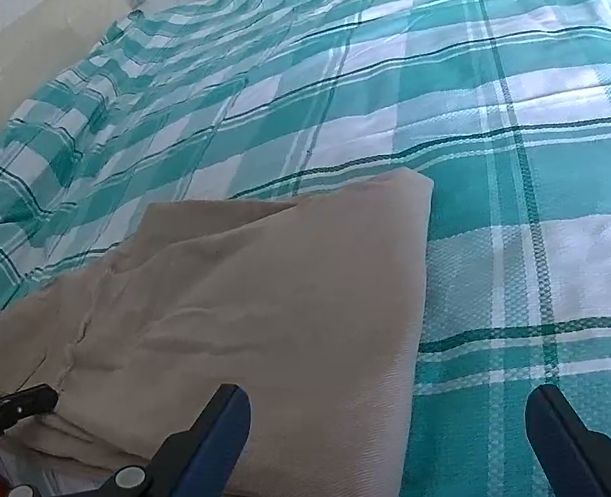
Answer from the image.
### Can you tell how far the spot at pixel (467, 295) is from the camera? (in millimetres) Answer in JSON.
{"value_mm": 192}

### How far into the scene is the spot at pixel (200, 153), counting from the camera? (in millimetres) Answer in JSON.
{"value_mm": 488}

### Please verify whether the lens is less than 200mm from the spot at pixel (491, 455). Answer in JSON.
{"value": true}

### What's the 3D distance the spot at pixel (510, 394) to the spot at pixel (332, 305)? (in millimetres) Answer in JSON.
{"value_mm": 90}

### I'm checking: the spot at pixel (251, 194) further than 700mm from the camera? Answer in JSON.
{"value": false}

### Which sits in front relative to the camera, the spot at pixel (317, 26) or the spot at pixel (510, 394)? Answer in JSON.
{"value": "spot at pixel (510, 394)"}

